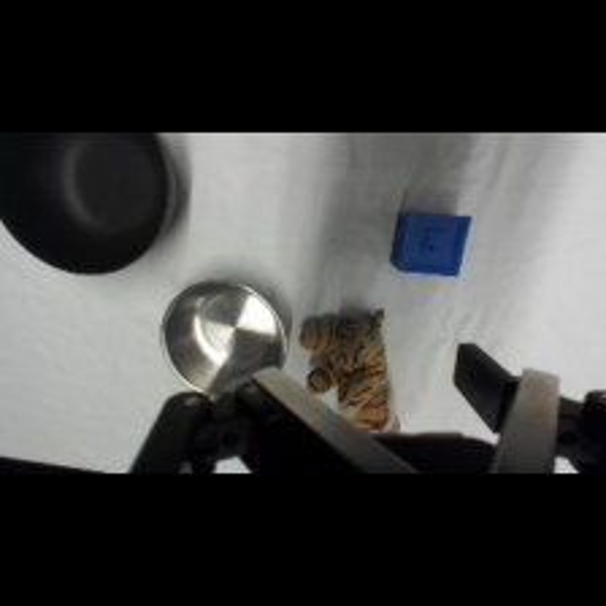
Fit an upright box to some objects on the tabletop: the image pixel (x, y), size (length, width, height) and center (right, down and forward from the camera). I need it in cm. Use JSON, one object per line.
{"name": "tiger plush toy", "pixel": [355, 363], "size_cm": [15.2, 9.2, 5.8], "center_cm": [5.5, 9.2, 36.8]}
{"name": "silver metal bowl", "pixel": [217, 334], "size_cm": [12.7, 12.4, 4.1], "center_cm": [-9.2, 3.8, 37.4]}

